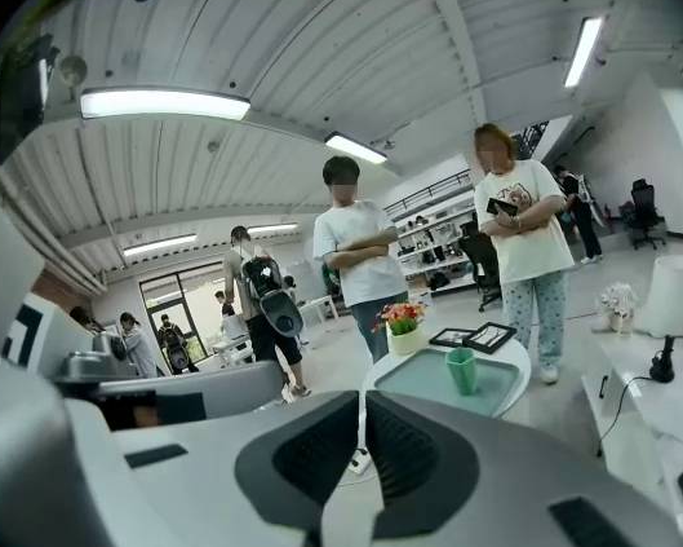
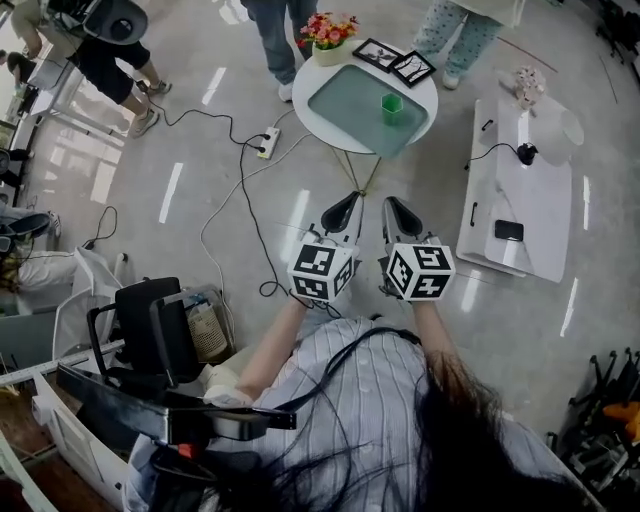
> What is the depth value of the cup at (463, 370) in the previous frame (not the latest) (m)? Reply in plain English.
Looks like 0.32 m.
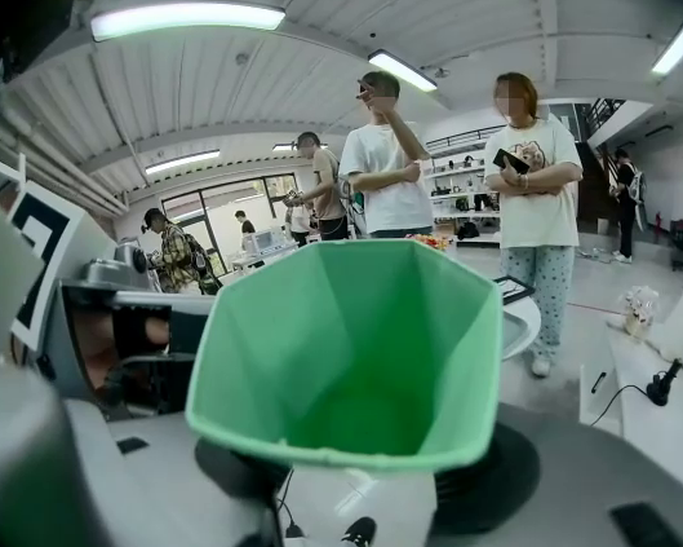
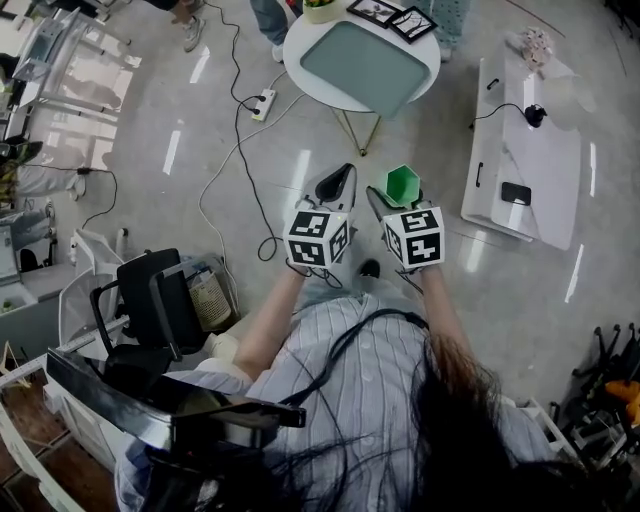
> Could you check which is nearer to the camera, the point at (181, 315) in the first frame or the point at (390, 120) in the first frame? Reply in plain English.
That's the point at (390, 120) in the first frame.
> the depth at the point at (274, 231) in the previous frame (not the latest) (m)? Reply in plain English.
It's 2.33 m away.
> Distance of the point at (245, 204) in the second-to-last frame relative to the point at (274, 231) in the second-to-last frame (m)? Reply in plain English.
It comes to 2.58 m.
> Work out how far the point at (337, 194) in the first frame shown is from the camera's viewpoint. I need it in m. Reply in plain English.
Its depth is about 1.07 m.
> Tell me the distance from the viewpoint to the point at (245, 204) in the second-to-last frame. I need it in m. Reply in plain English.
It's roughly 4.22 m from the lens.
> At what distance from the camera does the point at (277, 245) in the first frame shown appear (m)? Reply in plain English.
I'd estimate 4.91 m.
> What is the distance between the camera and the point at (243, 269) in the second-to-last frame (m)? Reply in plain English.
Around 2.17 m.
